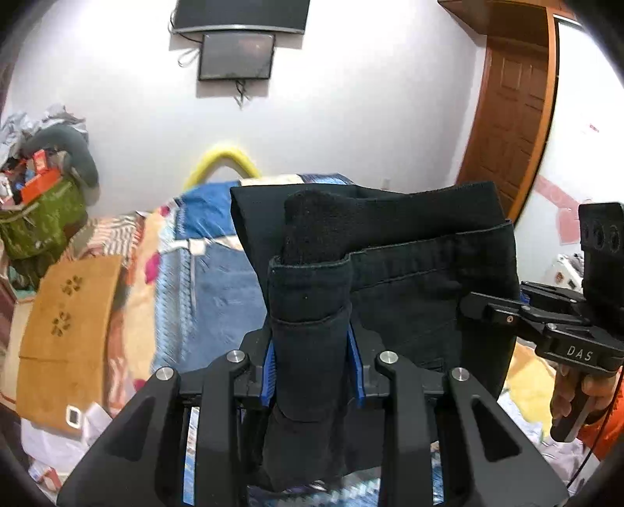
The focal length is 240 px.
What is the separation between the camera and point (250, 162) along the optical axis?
1391 millimetres

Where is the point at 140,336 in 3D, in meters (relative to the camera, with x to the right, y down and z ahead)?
(-0.331, 0.163, 0.350)

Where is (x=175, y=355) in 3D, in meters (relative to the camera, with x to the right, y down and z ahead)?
(-0.249, 0.187, 0.351)

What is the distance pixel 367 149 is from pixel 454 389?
70.92 inches

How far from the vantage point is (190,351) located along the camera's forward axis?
1.210ft

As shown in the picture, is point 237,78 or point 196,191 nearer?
point 196,191

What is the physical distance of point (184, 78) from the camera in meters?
0.911

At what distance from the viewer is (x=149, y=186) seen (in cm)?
120.0

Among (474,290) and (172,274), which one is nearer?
(474,290)

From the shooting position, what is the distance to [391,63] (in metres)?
1.233

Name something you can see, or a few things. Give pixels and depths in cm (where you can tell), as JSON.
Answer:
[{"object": "wooden door", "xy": [511, 117]}, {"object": "green bag", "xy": [43, 218]}, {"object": "black pants", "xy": [410, 273], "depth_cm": 13.3}]

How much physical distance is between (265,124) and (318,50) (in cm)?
58.9

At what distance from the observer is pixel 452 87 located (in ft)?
4.879

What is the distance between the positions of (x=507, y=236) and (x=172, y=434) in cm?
19.7

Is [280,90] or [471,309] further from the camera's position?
[280,90]

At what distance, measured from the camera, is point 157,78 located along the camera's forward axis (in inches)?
32.94

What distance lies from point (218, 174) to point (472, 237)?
1.478 meters

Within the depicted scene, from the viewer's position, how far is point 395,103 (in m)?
1.455
